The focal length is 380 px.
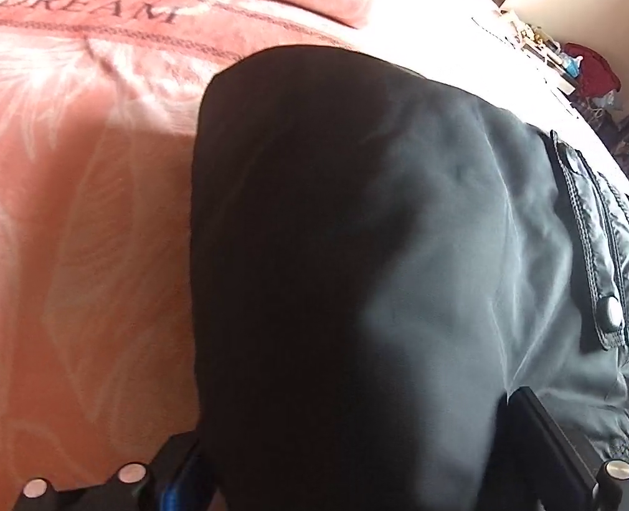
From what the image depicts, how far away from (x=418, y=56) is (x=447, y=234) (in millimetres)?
427

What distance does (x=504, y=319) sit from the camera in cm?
11.8

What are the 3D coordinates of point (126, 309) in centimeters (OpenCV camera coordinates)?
(-7.1, 1.8, 13.0)

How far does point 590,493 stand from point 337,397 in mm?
61

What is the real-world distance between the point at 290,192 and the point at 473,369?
0.226 ft

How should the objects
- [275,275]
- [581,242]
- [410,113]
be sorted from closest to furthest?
[275,275]
[410,113]
[581,242]

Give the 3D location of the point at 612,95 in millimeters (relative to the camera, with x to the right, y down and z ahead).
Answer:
(1639, -979, 1554)

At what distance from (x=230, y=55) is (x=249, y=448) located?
26.1cm

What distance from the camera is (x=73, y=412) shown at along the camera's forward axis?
10.1cm

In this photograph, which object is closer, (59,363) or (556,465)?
(556,465)

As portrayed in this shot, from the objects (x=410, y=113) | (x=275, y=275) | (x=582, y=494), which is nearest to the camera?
(x=582, y=494)

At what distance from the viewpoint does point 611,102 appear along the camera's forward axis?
157.9 centimetres

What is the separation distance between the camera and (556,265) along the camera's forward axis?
146 millimetres

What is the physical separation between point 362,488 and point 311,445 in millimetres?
15

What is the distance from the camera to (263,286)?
0.096 metres

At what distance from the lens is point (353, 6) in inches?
14.45

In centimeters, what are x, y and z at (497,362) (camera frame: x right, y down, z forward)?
(5.2, 3.0, 9.8)

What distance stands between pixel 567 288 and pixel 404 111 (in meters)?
0.113

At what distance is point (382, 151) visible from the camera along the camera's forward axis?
0.354 ft

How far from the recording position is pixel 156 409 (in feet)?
0.374

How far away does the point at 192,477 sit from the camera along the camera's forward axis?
3.14 inches

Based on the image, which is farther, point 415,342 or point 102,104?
point 102,104

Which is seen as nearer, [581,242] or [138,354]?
[138,354]
